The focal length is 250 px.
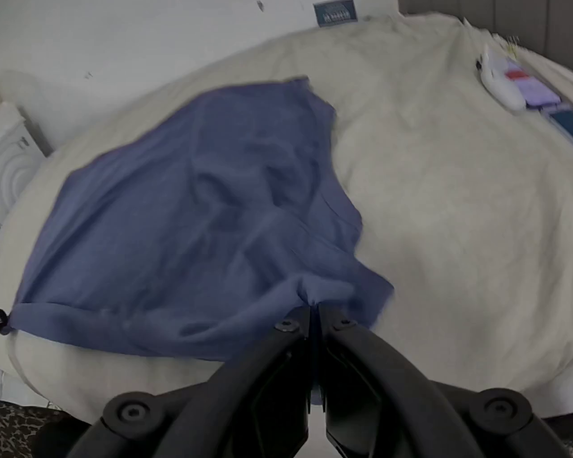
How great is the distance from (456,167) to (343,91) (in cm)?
22.2

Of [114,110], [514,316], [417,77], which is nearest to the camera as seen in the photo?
[514,316]

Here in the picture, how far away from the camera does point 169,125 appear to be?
16.81 inches

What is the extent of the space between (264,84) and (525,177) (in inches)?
15.58

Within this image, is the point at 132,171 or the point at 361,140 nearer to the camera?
the point at 361,140

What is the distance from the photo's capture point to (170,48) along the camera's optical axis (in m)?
0.91

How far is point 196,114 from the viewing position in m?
0.39

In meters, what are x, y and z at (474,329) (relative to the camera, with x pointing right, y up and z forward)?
(0.117, -0.070, 0.127)

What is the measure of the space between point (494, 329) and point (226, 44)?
127.3 centimetres

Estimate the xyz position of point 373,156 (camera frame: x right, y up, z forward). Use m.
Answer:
(0.088, 0.074, 0.242)

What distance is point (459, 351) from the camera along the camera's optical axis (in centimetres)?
12.5

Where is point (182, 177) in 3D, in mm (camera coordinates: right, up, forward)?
(-138, 63, 313)

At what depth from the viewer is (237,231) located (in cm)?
23.2

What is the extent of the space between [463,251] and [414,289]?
48mm

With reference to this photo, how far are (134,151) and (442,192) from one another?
51.2 centimetres

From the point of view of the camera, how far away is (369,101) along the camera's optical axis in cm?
30.5

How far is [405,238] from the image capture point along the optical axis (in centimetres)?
18.1

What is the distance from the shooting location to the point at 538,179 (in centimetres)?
15.4

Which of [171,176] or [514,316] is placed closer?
[514,316]

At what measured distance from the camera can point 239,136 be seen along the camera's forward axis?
31.2 centimetres

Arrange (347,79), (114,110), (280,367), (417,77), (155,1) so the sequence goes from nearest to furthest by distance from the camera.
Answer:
(280,367), (417,77), (347,79), (155,1), (114,110)

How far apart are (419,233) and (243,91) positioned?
1.159 feet

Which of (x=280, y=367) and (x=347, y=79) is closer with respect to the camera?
(x=280, y=367)
